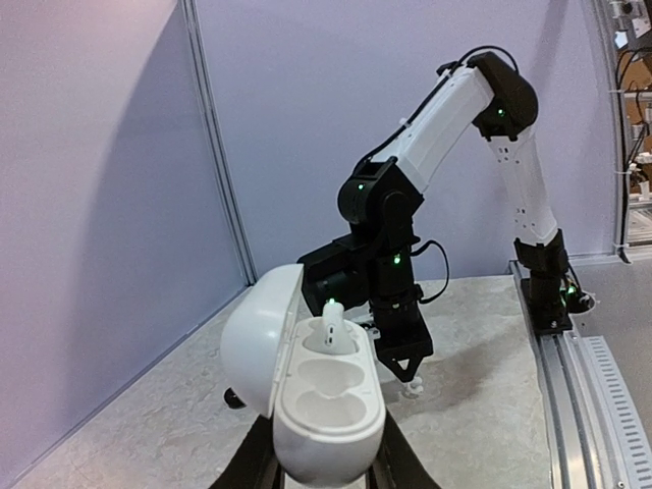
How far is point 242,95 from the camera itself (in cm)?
87.0

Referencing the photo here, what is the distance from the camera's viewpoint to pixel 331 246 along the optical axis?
37.4cm

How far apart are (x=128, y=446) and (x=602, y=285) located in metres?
0.904

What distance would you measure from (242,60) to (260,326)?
93.0 centimetres

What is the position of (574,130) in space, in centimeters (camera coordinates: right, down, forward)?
(55.4, -24.0, 60.2)

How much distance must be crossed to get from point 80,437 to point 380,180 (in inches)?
24.56

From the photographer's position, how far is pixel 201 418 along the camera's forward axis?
470 mm

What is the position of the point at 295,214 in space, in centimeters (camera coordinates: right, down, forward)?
(-7.2, -6.7, 93.0)

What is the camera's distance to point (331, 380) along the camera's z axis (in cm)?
7.7

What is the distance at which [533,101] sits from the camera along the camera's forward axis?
380mm

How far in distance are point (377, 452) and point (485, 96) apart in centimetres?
42.2

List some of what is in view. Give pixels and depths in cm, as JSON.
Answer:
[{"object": "lid", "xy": [256, 341], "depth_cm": 7.6}]

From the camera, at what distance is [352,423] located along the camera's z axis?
0.204 feet

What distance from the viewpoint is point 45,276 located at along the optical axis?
476 mm

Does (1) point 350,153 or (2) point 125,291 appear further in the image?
(1) point 350,153

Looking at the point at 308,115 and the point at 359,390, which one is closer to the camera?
the point at 359,390

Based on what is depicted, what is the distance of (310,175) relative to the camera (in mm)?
878
